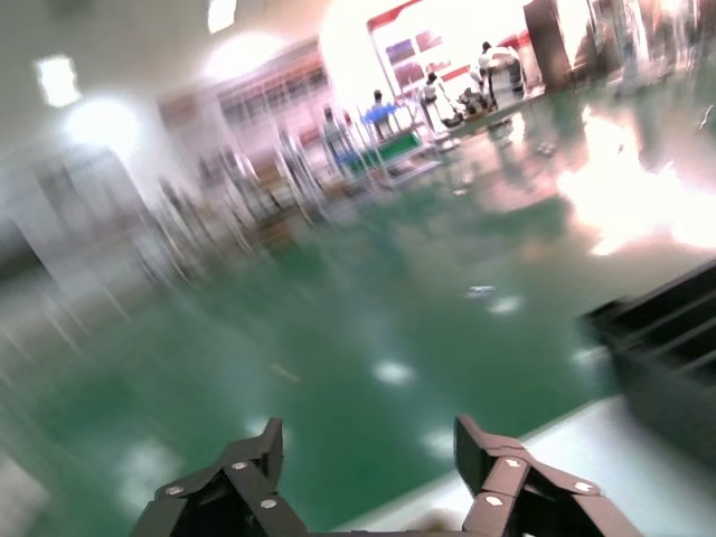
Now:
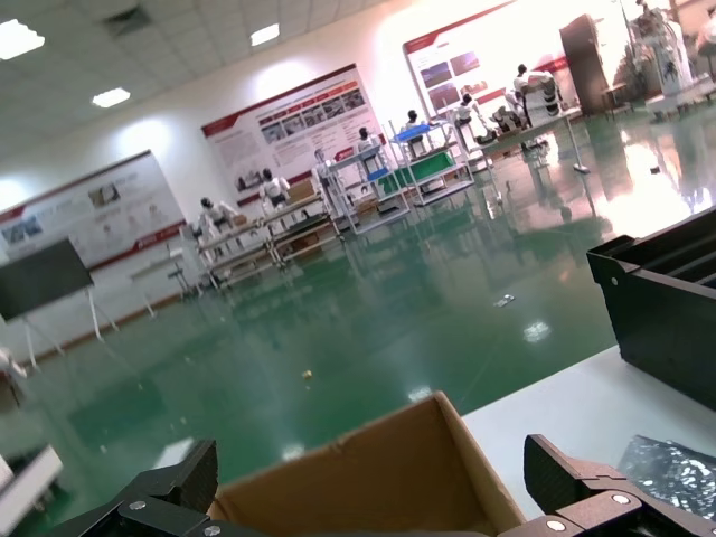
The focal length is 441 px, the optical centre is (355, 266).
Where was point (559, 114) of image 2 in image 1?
[525, 97]
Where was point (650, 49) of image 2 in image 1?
[611, 30]
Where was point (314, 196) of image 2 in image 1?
[281, 180]
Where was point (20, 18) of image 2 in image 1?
out of view
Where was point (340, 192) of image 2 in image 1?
[307, 176]
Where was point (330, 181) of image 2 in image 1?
[296, 165]
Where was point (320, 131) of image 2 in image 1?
[284, 111]
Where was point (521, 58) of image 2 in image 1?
[485, 37]
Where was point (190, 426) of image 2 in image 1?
[165, 427]
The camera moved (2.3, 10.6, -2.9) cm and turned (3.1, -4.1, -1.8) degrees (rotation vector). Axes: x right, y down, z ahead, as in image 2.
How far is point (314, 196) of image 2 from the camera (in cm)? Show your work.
In image 1: (281, 180)
Lens distortion: small
Without the rotation = (281, 180) rotated by (-3.1, 4.1, 1.8) degrees = (316, 203)
Disparity in y = 203 - 196 = 7 px, too small to triangulate
Depth ~ 636.5 cm
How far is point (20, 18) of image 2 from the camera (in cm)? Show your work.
In image 1: out of view, so can't triangulate
Depth ~ 399.8 cm
